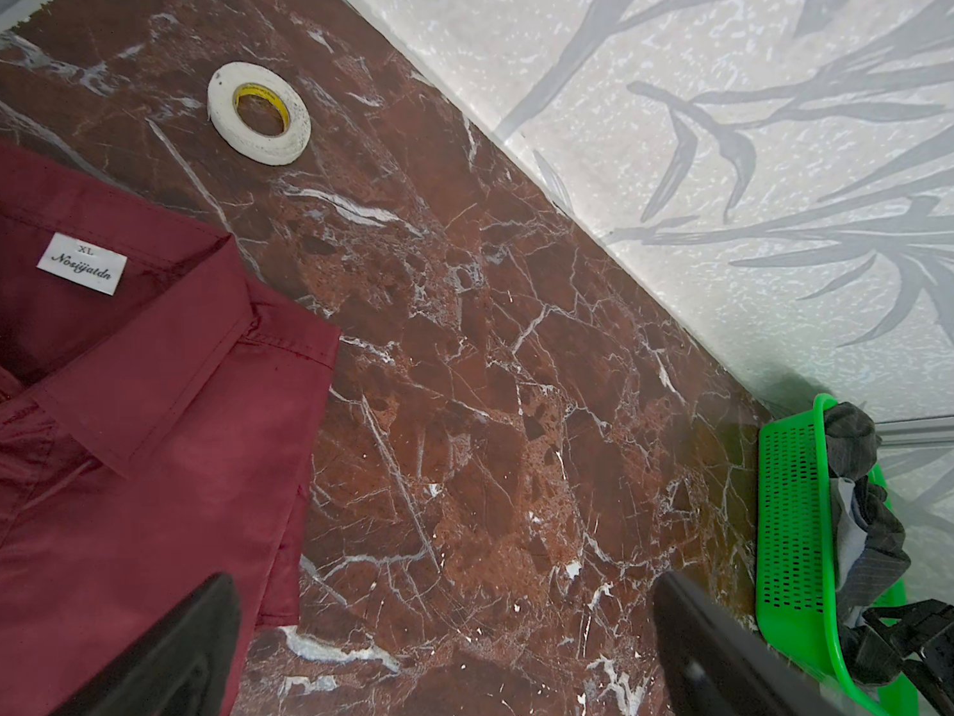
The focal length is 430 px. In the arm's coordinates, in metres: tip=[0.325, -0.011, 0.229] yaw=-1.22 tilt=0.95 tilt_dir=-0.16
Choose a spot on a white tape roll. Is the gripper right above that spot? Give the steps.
White tape roll: at (240, 79)
Where the gripper would land: (247, 547)
Offset right in the picture ≈ -0.045 m
Offset up in the picture ≈ 0.305 m
Picture right, in the arm's axes = (cos(yaw), sin(yaw)) = (cos(-1.22), sin(-1.22)) = (0.344, -0.939)
Picture up, in the arm's axes = (-sin(yaw), cos(yaw)) = (0.939, 0.344)
Move = offset right · picture right + offset up · picture up = -0.045 · (0.344, -0.939) + 0.305 · (0.939, 0.344) = (0.271, 0.147) m
New position = tip + move = (0.325, -0.011) + (0.271, 0.147) = (0.596, 0.136) m
Length of the move = √(0.271² + 0.147²) = 0.308 m
Lined up (within 0.02 m)? 0.308 ≥ 0.02, so no
